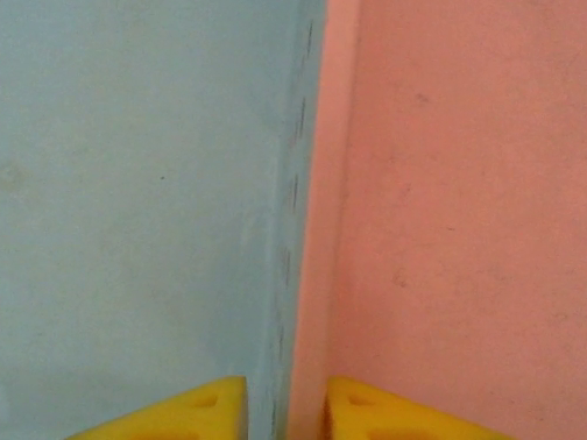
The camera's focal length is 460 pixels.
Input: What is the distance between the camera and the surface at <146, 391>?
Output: Its depth is about 6.2 inches.
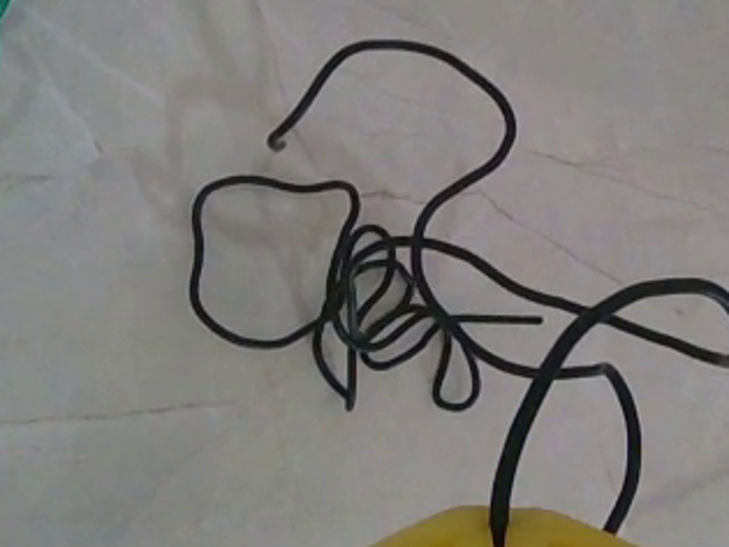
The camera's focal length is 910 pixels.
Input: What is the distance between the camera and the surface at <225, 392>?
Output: Its depth is about 7.8 inches.
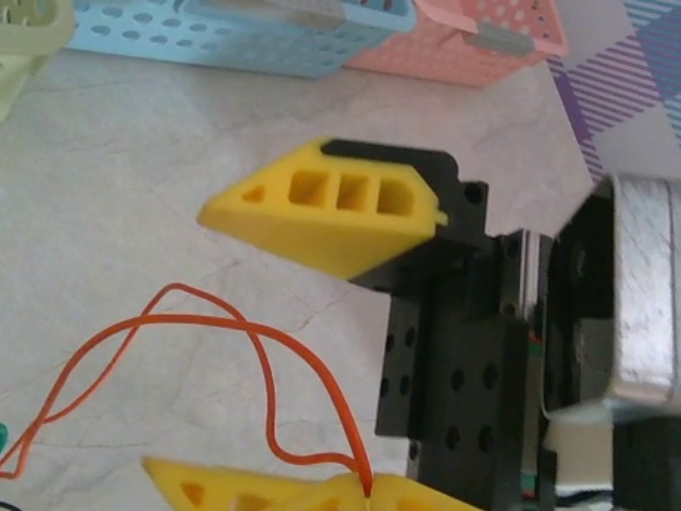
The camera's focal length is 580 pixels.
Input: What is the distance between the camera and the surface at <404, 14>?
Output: Its depth is about 14.0 inches.
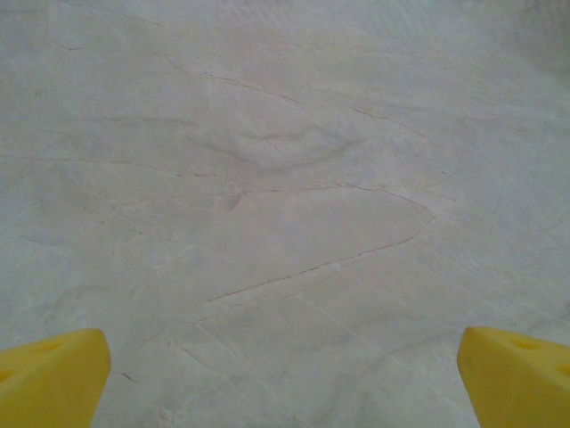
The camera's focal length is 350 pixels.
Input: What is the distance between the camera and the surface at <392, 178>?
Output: Its depth is about 7.4 inches.
